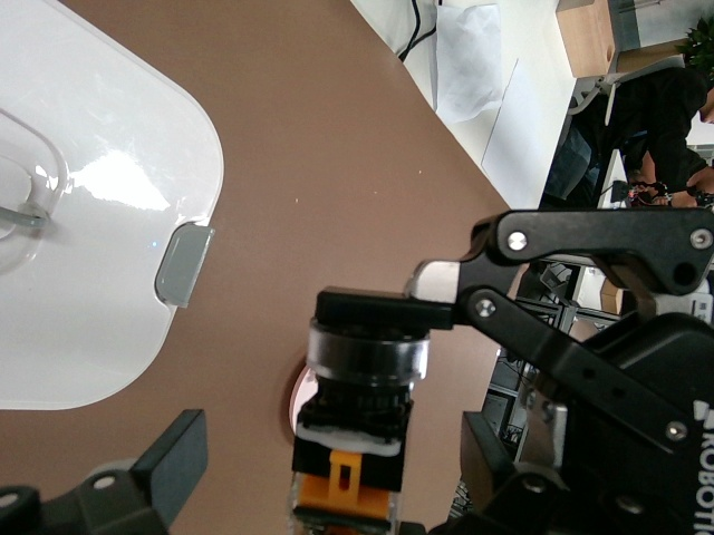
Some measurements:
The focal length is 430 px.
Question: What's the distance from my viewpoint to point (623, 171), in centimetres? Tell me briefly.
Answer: Around 184.9 cm.

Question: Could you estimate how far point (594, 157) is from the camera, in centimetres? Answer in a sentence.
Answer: It's roughly 205.1 cm from the lens.

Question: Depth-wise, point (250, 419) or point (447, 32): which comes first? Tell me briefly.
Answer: Point (250, 419), I think.

